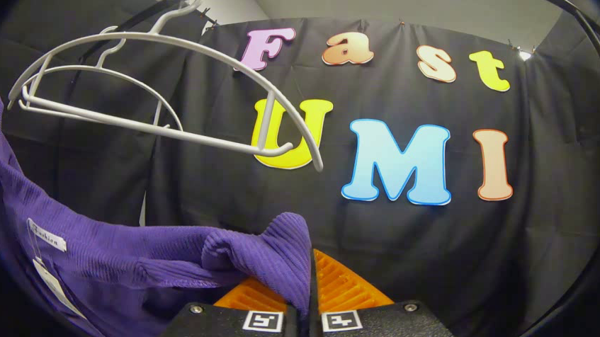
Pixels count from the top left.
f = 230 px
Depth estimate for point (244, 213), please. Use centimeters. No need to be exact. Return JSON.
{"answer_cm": 81}
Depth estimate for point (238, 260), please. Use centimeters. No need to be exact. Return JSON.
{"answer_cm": 11}
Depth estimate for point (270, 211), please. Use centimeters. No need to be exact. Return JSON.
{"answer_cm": 78}
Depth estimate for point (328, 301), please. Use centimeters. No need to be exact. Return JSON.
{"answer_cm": 9}
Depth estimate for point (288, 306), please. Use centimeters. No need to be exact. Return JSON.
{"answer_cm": 9}
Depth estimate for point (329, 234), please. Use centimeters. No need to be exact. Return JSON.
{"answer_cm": 71}
